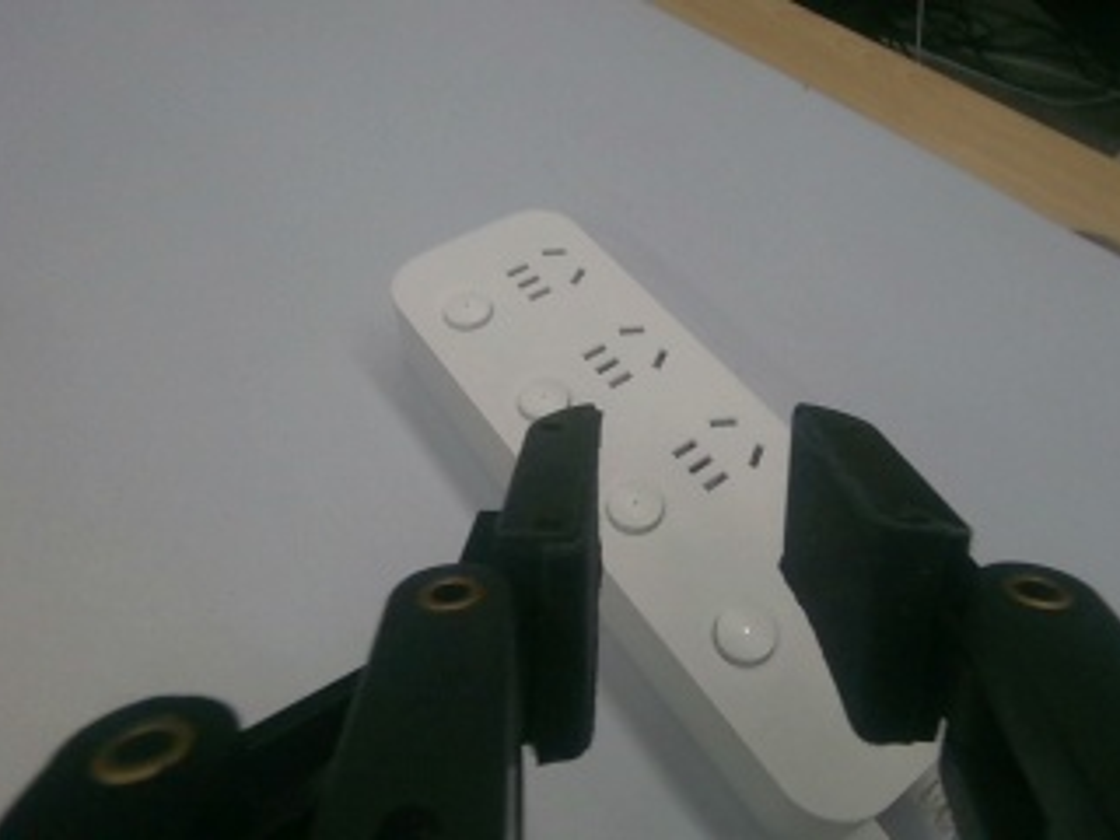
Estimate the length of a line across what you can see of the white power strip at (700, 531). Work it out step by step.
True size ≈ 19.8 cm
Edge pixels: (476, 231), (899, 797)
Size in pixels = √((899 − 476)² + (797 − 231)²) = 707 px
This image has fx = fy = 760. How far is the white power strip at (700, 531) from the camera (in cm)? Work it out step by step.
Distance = focal length × true size / size in pixels = 760 × 19.8 / 707 = 21.3 cm
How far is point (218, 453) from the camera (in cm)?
23.6
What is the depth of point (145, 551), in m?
0.216
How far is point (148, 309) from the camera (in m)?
0.269
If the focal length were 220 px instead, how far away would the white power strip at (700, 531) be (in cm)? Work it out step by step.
Distance = focal length × true size / size in pixels = 220 × 19.8 / 707 = 6.2 cm
